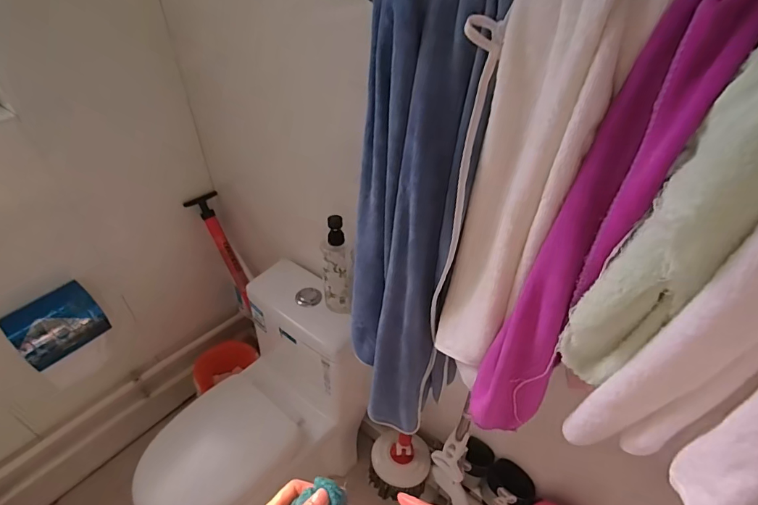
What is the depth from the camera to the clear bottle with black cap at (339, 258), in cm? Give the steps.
Edges: (335, 214), (339, 313)
True span parallel to the image plane: about 22.7 cm
Span in pixels = sqrt((339 - 335)^2 + (313 - 214)^2) = 99 px
Focal length: about 420 px
Depth = focal length * true span / span in pixels = 420 * 22.7 / 99 = 96.3 cm
